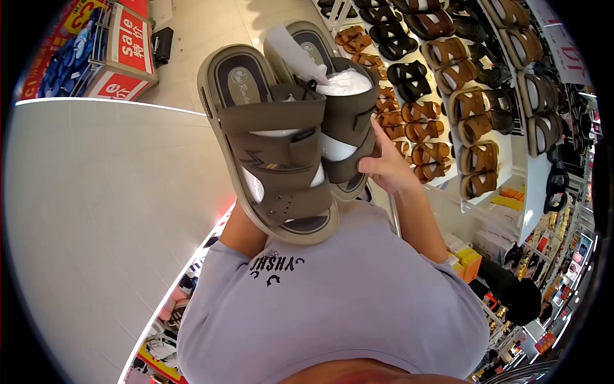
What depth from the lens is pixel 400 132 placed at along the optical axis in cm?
132.7

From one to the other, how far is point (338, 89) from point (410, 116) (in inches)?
33.09

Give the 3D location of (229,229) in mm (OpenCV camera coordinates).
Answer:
(-132, 68, 306)

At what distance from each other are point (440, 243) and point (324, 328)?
293 millimetres

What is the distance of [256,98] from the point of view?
0.619ft

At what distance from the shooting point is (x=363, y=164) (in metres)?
0.24

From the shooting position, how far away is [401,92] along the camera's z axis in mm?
778

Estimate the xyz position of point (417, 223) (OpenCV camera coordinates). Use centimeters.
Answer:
(19.6, 6.3, 31.0)

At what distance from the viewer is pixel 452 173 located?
91.0 centimetres

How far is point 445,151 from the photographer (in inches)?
33.57

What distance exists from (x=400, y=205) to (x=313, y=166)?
0.709 ft

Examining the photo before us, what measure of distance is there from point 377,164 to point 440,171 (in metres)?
0.84

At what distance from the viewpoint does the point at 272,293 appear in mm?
197

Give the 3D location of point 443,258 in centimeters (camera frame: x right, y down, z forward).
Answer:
(26.9, 13.9, 30.7)

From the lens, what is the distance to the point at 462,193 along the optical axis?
58.7 cm

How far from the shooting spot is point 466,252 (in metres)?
1.41
